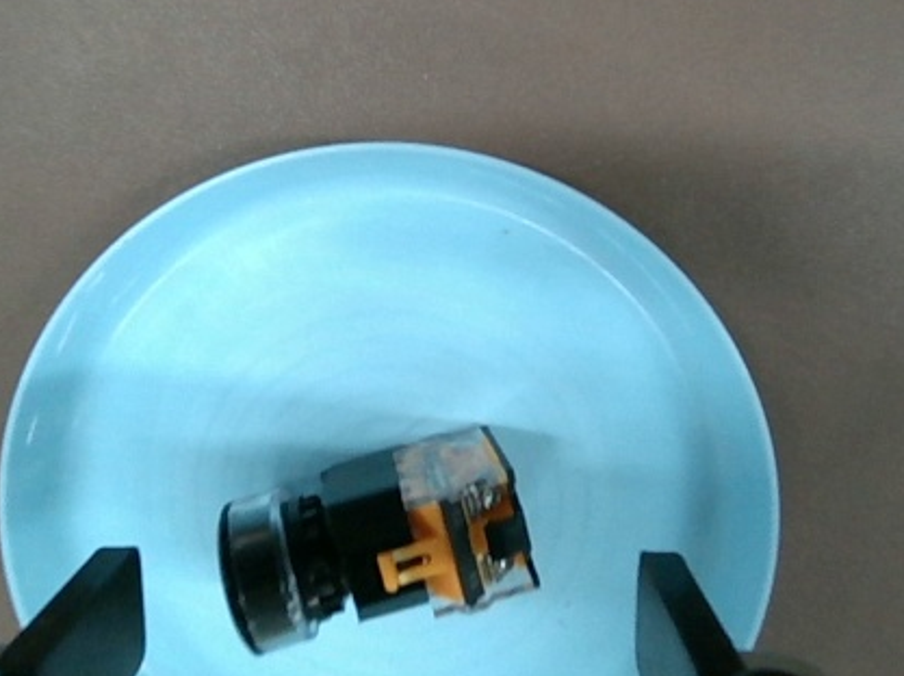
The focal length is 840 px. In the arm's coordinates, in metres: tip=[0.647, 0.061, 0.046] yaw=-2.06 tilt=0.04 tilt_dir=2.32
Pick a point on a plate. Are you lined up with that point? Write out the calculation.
Plate: at (328, 304)
Spot straight below the gripper: (394, 566)
Offset right in the image ~ -0.017 m
Offset up in the image ~ 0.052 m
Image right, in the arm's axes = (cos(yaw), sin(yaw)) = (cos(-2.06), sin(-2.06)) = (-0.470, -0.883)
Image up, in the arm's axes = (-sin(yaw), cos(yaw)) = (0.883, -0.470)
Move = offset right * image right + offset up * image up = -0.017 * (-0.470, -0.883) + 0.052 * (0.883, -0.470) = (0.054, -0.009) m
New position = tip + move = (0.647, 0.061) + (0.054, -0.009) = (0.701, 0.052) m
Length of the move = sqrt(0.054**2 + (-0.009)**2) = 0.055 m
Lined up (within 0.02 m)? 0.055 >= 0.02, so no
